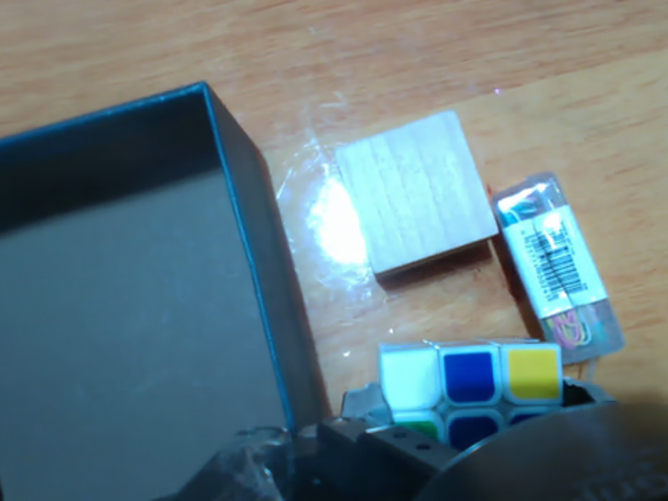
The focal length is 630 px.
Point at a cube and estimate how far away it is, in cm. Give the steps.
Pixel: (469, 361)
Opposite edges: (439, 375), (499, 373)
Apparent span = √((499 - 439)² + (375 - 373)²) = 60 px
Physical span ≈ 1.6 cm
Depth = focal length × physical span / apparent span = 630 × 1.6 / 60 = 16.8 cm
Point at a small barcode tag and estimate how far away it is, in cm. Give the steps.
Pixel: (547, 244)
Opposite edges: (536, 218), (572, 306)
Apparent span = √((572 - 536)² + (306 - 218)²) = 95 px
Physical span ≈ 3.4 cm
Depth = focal length × physical span / apparent span = 630 × 3.4 / 95 = 22.5 cm
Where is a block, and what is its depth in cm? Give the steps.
Pixel: (414, 187)
Opposite edges: (394, 130), (437, 255)
Apparent span = √((437 - 394)² + (255 - 130)²) = 132 px
Physical span ≈ 4.9 cm
Depth = focal length × physical span / apparent span = 630 × 4.9 / 132 = 23.4 cm
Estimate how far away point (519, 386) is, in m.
0.165
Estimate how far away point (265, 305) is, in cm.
21.0
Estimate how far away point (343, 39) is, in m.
0.290
